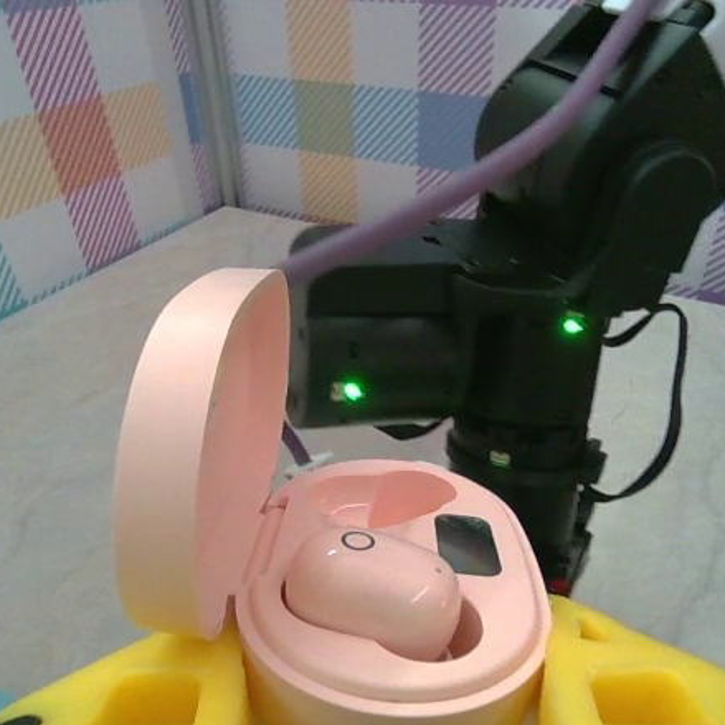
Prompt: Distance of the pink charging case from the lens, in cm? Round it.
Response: About 6 centimeters

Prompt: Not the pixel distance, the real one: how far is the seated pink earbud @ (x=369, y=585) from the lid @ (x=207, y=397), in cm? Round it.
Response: About 3 centimeters

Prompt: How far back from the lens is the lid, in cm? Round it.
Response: About 6 centimeters

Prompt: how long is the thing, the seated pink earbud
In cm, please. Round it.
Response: About 2 centimeters

